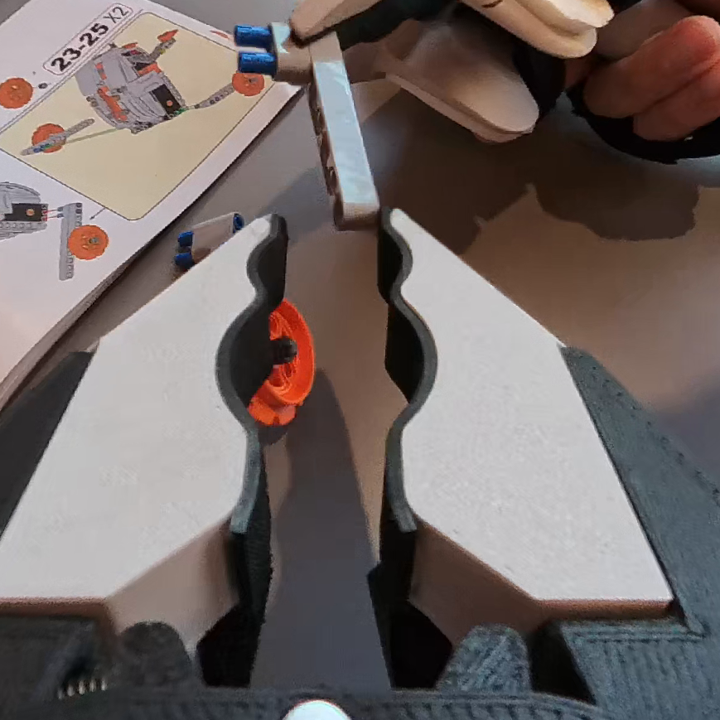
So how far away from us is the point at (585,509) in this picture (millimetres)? 75 millimetres
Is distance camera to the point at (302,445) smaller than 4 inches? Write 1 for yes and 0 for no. 0
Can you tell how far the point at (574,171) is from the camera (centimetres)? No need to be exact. 24 centimetres
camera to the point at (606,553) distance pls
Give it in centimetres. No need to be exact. 7 centimetres
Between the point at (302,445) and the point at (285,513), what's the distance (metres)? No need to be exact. 0.02 metres
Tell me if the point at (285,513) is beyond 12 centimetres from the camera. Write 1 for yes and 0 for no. 1
